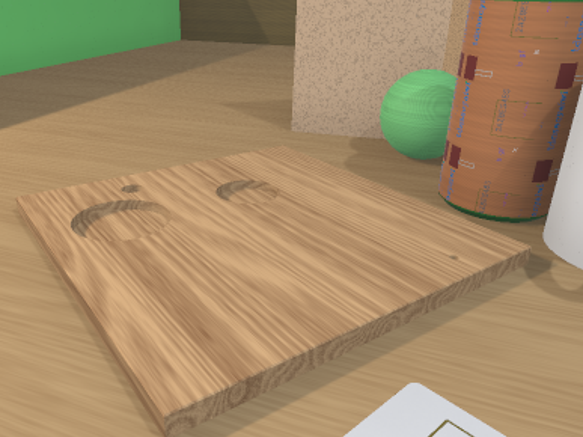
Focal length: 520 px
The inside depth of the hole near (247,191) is 0.6 centimetres.
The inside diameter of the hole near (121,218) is 5.1 centimetres.
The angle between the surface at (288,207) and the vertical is 90°.
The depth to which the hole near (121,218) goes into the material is 0.6 centimetres.
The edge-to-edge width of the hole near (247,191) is 3.8 centimetres.
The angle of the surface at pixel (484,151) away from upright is 0°.
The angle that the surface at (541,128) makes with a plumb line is 0°.
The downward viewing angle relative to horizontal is 25°.
